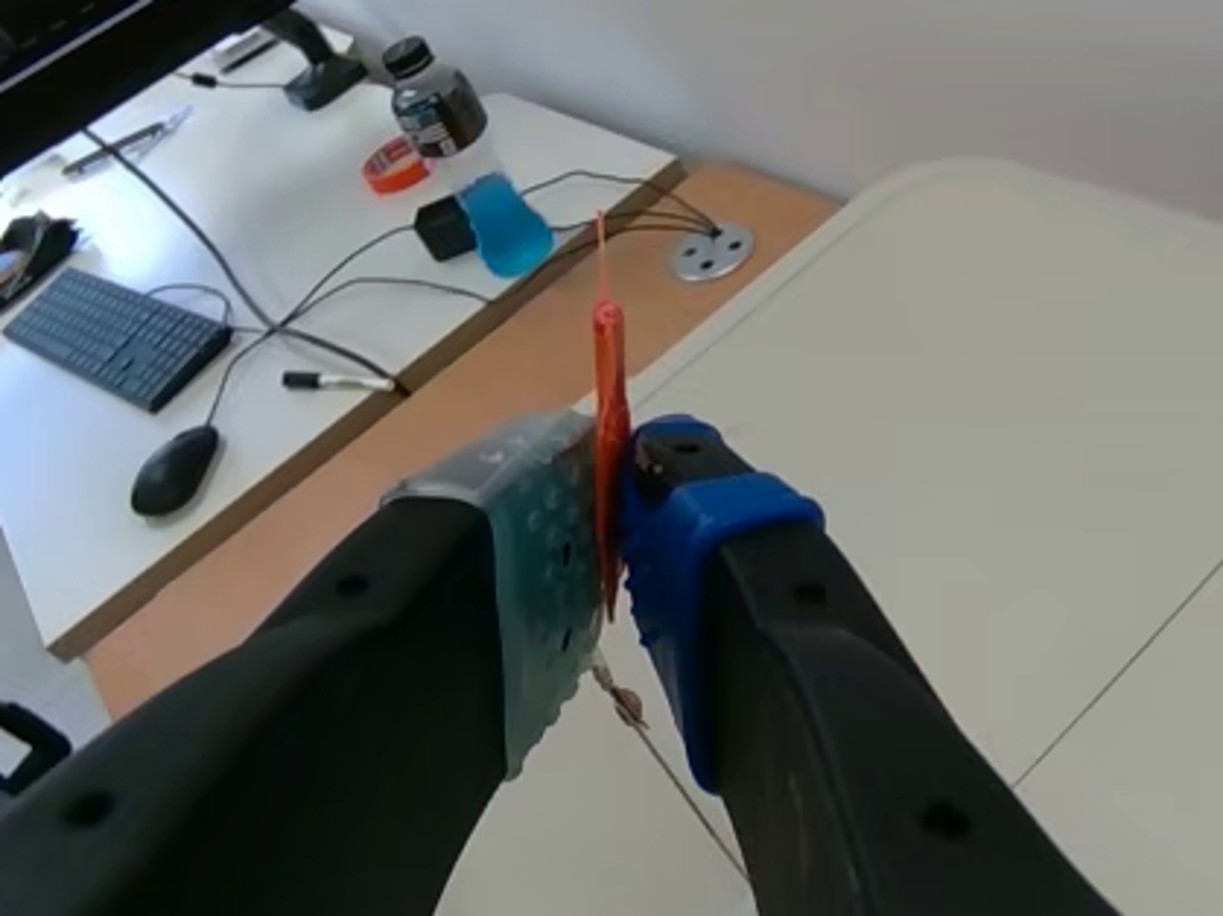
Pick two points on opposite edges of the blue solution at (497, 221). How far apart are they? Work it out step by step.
True size ≈ 9.3 cm
Endpoints: (468, 186), (535, 267)
Size in pixels = √((535 − 468)² + (267 − 186)²) = 105 px
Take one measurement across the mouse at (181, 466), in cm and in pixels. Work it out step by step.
True size ≈ 9.7 cm
Endpoints: (136, 512), (216, 432)
Size in pixels = √((216 − 136)² + (512 − 432)²) = 113 px
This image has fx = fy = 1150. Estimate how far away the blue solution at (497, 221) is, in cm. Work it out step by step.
Depth = focal length × true size ÷ size in pixels = 1150 × 9.3 ÷ 105 = 101.9 cm
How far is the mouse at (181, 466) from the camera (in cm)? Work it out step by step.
Depth = focal length × true size ÷ size in pixels = 1150 × 9.7 ÷ 113 = 98.7 cm
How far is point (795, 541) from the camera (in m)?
0.10
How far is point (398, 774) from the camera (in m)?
0.09
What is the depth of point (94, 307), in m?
1.29
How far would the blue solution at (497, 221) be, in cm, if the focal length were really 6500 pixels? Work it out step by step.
Depth = focal length × true size ÷ size in pixels = 6500 × 9.3 ÷ 105 = 575.7 cm
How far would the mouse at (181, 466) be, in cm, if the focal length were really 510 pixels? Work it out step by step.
Depth = focal length × true size ÷ size in pixels = 510 × 9.7 ÷ 113 = 43.8 cm
